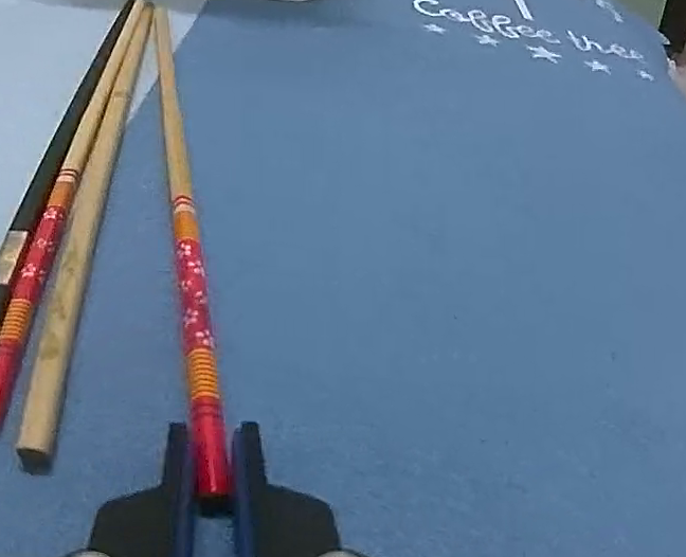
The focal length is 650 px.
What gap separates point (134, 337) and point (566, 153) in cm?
17.0

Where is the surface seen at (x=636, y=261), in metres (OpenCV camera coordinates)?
(0.094, -0.006, 0.192)

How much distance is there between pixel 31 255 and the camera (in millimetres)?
150

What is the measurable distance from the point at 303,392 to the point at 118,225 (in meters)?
0.073

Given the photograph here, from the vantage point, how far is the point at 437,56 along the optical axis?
0.275 m

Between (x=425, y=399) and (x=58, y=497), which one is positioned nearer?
(x=58, y=497)

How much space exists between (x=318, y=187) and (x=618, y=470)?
116 mm

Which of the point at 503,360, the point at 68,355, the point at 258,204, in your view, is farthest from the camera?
the point at 258,204

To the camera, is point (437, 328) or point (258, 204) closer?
point (437, 328)

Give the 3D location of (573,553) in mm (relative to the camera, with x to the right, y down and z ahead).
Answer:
(50, 55, 120)

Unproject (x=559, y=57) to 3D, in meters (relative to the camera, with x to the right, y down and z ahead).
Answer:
(0.111, -0.107, 0.299)

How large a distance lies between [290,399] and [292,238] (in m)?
0.053

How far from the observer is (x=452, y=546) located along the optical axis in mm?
119

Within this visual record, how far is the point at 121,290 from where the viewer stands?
0.153m

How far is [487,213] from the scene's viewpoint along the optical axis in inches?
7.73

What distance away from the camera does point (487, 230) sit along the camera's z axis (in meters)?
0.191

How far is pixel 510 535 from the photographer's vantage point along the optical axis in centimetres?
12.2

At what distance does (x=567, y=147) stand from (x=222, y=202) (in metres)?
0.134

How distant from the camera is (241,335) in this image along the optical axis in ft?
0.489

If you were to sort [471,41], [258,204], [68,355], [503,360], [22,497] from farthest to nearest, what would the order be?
1. [471,41]
2. [258,204]
3. [503,360]
4. [68,355]
5. [22,497]

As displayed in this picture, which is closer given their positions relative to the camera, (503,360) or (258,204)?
(503,360)

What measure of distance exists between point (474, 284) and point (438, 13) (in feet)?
0.647

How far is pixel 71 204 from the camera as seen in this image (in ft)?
0.554
